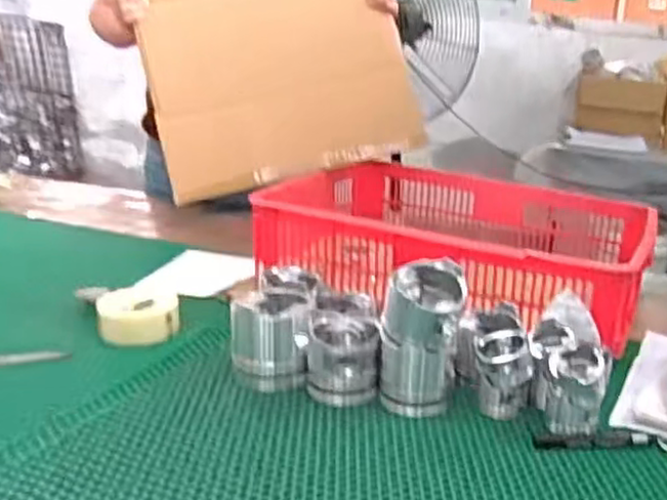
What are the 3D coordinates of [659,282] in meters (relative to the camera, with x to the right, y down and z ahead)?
(0.620, 0.063, 1.243)

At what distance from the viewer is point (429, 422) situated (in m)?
0.808

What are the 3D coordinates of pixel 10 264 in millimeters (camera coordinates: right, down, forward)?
(-555, 27, 1438)

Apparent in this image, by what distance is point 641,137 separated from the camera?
2.558 meters

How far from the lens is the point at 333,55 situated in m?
1.305

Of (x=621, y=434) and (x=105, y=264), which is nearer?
(x=621, y=434)

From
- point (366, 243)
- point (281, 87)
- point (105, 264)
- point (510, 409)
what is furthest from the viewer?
point (105, 264)

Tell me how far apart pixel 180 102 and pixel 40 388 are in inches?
23.49

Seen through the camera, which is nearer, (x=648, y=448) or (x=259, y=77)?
(x=648, y=448)

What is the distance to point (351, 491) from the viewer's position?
696 mm

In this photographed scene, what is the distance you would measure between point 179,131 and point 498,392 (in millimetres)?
778

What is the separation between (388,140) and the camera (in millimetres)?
1333

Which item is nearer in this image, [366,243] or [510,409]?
[510,409]

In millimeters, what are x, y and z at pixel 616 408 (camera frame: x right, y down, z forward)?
(349, 199, 818)

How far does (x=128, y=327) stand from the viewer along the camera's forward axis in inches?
38.95

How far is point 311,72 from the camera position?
4.268ft

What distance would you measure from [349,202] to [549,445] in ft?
2.532

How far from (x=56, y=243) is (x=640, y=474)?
1146 mm

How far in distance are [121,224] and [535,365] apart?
1.076 meters

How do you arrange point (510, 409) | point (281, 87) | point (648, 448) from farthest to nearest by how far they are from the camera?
point (281, 87) > point (510, 409) > point (648, 448)

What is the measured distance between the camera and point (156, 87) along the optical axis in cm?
132.7

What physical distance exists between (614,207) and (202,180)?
0.738m

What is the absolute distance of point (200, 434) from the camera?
0.800 metres
